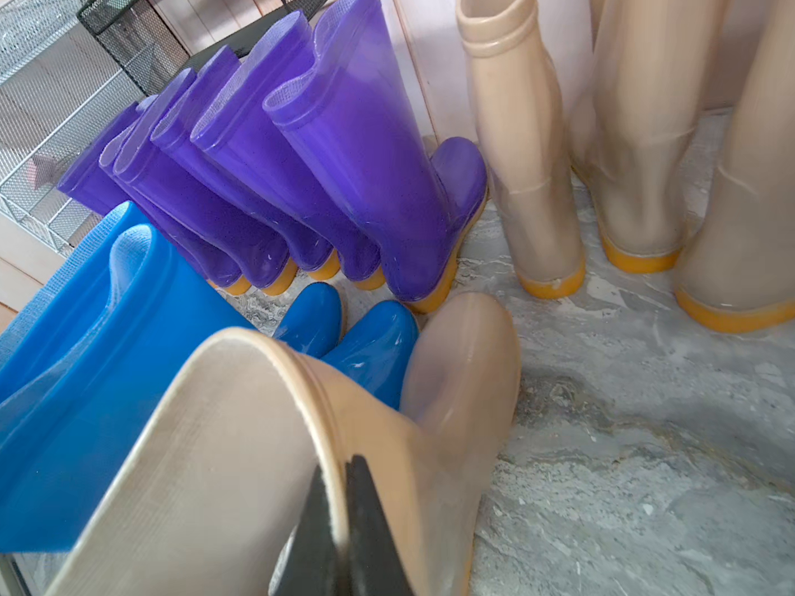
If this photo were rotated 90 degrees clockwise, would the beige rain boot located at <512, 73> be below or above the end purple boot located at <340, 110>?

below

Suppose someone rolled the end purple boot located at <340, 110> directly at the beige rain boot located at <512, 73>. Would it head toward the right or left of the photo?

right

